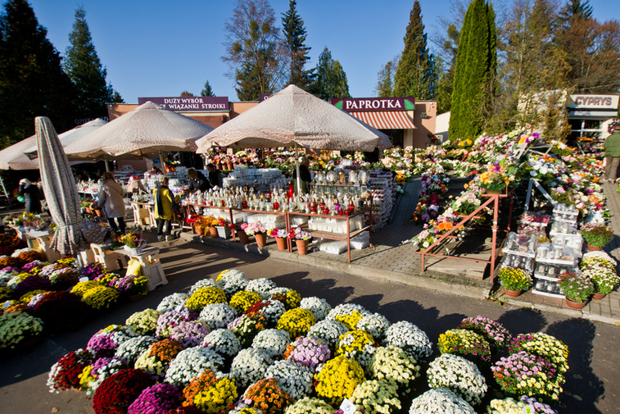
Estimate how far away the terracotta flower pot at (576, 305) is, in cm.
432.4
